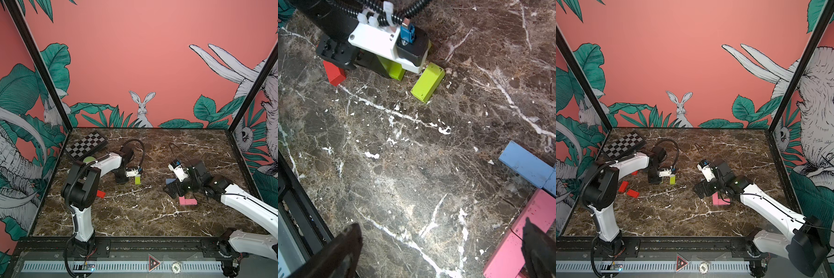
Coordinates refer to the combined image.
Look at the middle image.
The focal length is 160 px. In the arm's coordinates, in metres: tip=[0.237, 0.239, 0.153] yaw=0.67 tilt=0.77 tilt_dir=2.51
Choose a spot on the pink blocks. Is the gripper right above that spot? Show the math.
Pink blocks: pixel (537, 210)
Going straight down, the gripper lands at: (465, 206)
Error right in the picture ≈ 0.090 m
Error up in the picture ≈ 0.000 m
Picture right, in the arm's axes = (cos(yaw), sin(yaw)) = (cos(0.67), sin(0.67)) = (0.784, 0.621)
Picture up, in the arm's axes = (-sin(yaw), cos(yaw)) = (-0.621, 0.784)
Move = error right · picture right + error up · picture up = 0.090 · (0.784, 0.621) + 0.000 · (-0.621, 0.784) = (0.071, 0.056) m
New position = tip + move = (0.237, 0.239) + (0.071, 0.056) = (0.308, 0.295) m
Length of the move = √(0.071² + 0.056²) = 0.090 m
Lined up (within 0.02 m)? 0.090 ≥ 0.02, so no
